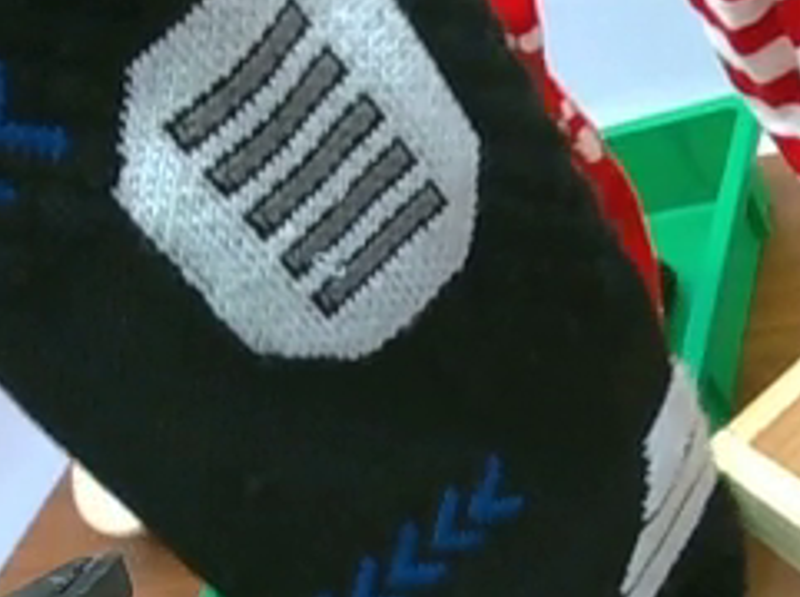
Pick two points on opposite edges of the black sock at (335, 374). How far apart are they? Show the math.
Real size ≈ 7.6 cm
Edge pixels: (131, 502), (595, 212)
Apparent size = sqrt((595 - 131)^2 + (502 - 212)^2) = 547 px
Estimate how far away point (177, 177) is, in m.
0.153
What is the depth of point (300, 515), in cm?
18.1
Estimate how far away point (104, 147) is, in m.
0.149
